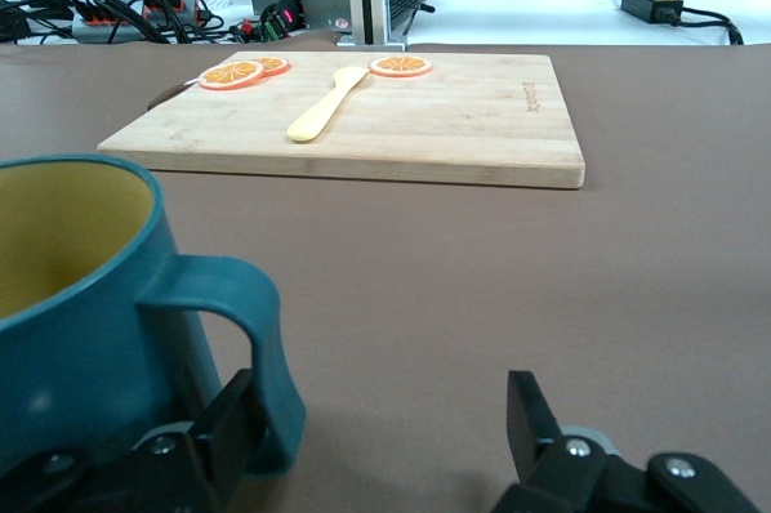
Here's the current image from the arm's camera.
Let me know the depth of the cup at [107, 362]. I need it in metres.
0.110
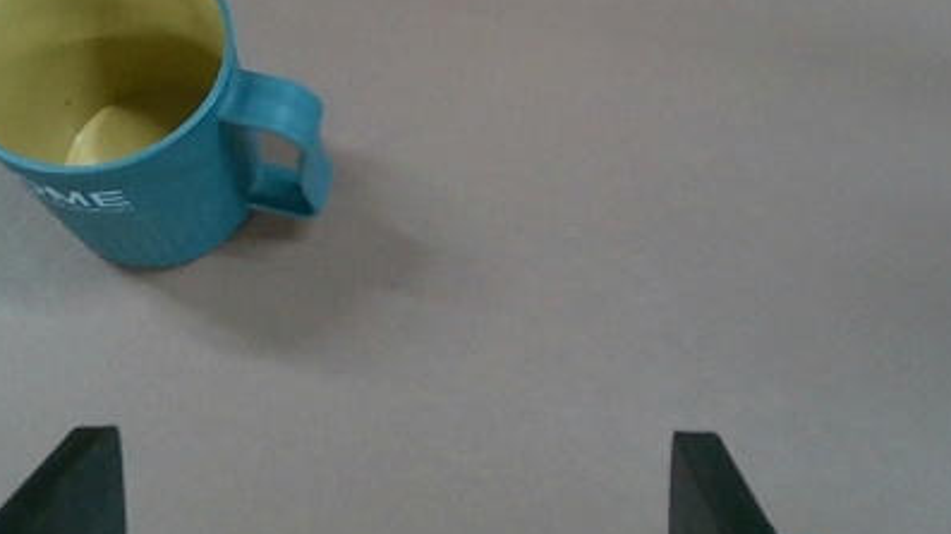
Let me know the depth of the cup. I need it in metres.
0.342
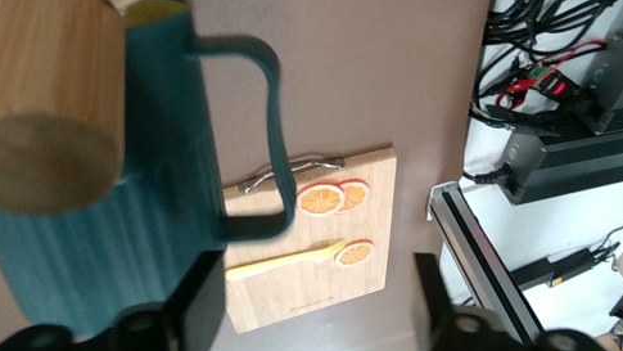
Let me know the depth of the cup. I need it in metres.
0.140
